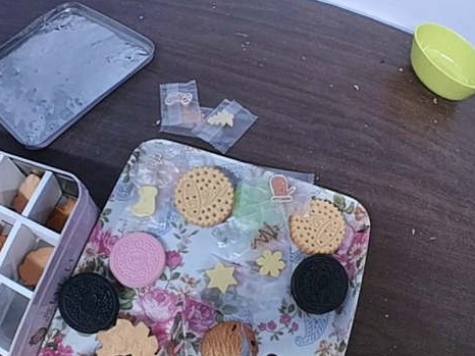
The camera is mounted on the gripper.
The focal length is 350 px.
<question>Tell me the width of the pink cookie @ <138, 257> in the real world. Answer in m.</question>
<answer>0.043 m</answer>
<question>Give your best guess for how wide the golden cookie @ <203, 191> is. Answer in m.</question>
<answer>0.046 m</answer>
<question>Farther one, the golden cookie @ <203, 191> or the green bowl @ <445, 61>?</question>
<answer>the green bowl</answer>
